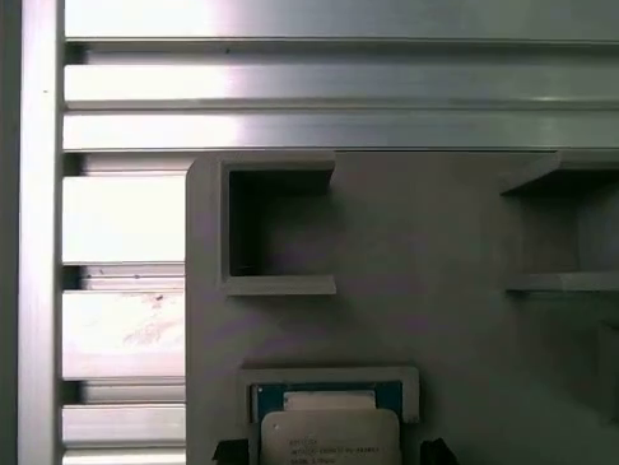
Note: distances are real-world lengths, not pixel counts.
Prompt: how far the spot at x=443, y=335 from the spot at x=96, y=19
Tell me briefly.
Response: My estimate is 0.166 metres.

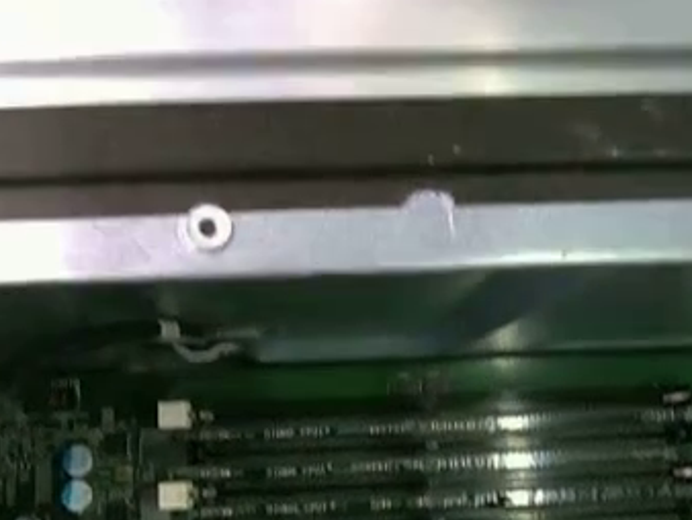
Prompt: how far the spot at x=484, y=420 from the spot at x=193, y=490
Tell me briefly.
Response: My estimate is 0.083 metres.

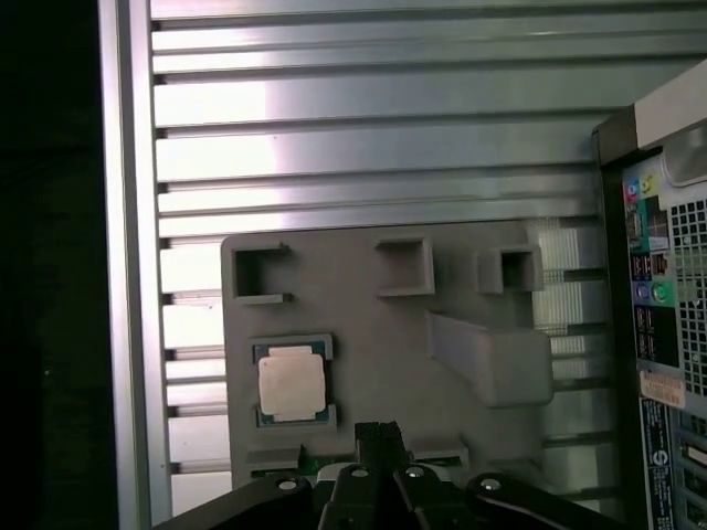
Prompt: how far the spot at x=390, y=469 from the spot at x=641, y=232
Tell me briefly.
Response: My estimate is 0.255 metres.

